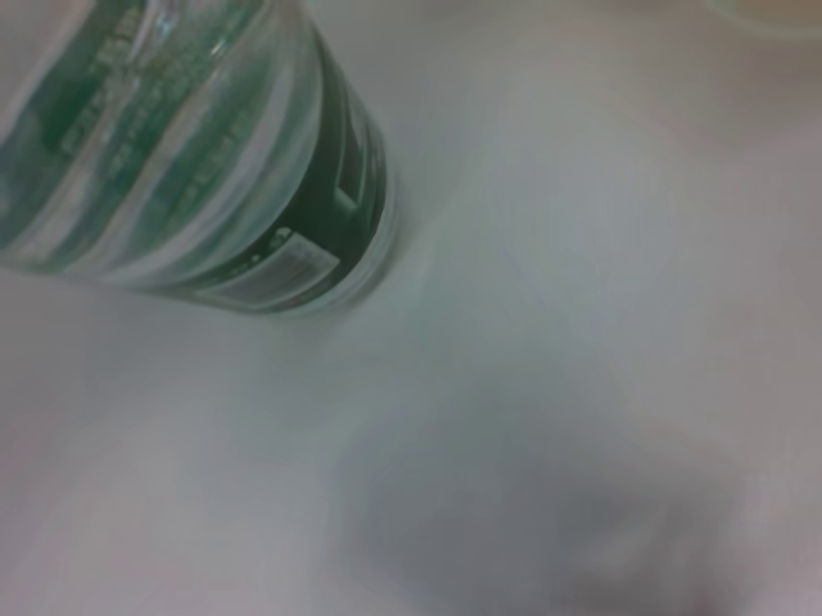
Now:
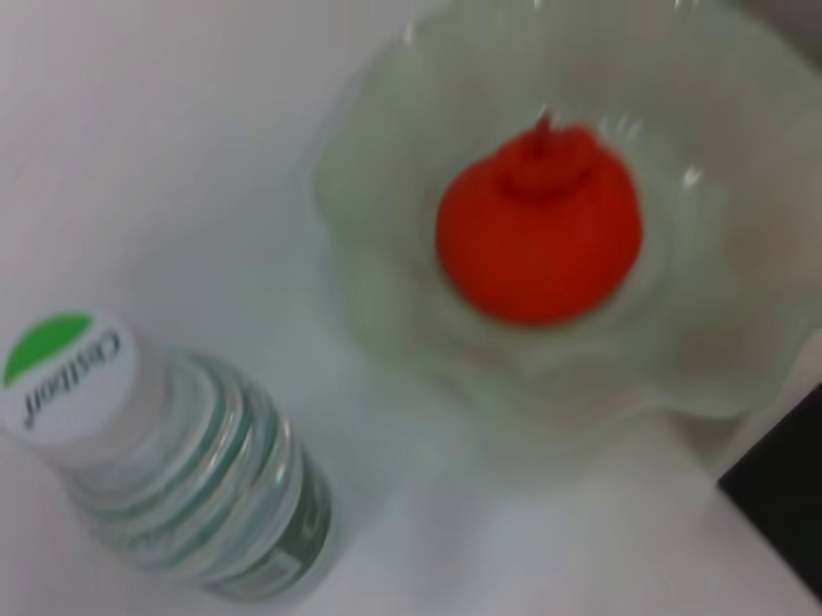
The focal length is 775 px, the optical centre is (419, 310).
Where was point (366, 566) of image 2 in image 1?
[445, 264]
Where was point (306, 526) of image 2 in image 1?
[341, 190]
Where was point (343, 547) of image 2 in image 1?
[408, 236]
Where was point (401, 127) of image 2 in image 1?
out of view
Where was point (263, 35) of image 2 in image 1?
out of view
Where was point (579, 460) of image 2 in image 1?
[805, 88]
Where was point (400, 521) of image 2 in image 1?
[496, 196]
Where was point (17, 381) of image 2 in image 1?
out of view
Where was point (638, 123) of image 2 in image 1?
out of view
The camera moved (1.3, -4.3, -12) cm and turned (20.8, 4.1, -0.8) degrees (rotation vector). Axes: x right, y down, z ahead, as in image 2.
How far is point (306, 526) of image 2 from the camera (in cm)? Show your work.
Match in image 1: (341, 190)
Lens distortion: small
With the camera's turn undone = (341, 190) rotated by (-20.8, -4.1, 0.8) degrees = (283, 474)
Parallax in y = 474 - 526 = -52 px
Pixels from centre = 474 - 310 = 164 px
Depth = (focal length * move down - pixels from centre * move ahead) / parallax = (775 * (-4.3) - 164 * (-12)) / (-52) = (-3332.5 - (-1968)) / (-52) = -1364.5 / (-52) = 26.2 cm
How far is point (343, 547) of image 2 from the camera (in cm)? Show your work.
Match in image 1: (408, 236)
Lens distortion: small
With the camera's turn undone = (408, 236) rotated by (-20.8, -4.1, 0.8) degrees = (350, 522)
Parallax in y = 522 - 547 = -25 px
Pixels from centre = 522 - 310 = 212 px
Depth = (focal length * move down - pixels from centre * move ahead) / parallax = (775 * (-4.3) - 212 * (-12)) / (-25) = (-3332.5 - (-2544)) / (-25) = -788.5 / (-25) = 31.5 cm
